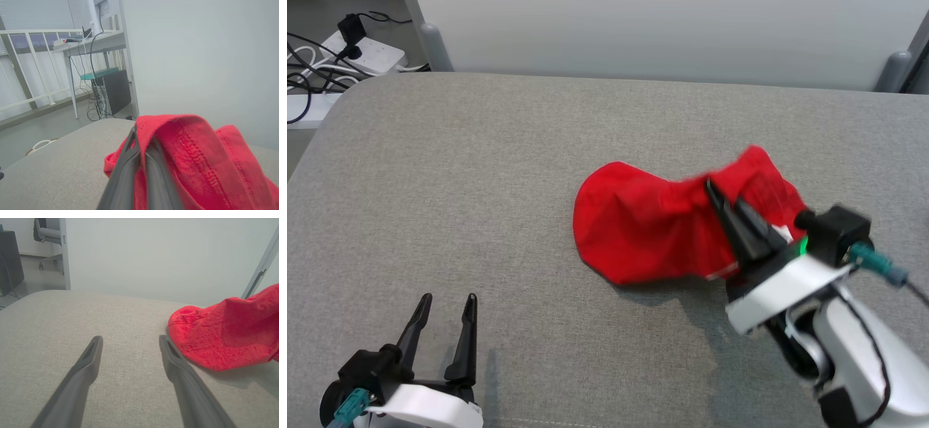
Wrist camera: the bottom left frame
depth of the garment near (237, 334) 0.22 m
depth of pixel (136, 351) 0.25 m
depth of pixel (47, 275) 1.99 m
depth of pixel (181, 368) 0.08 m
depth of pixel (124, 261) 0.72 m
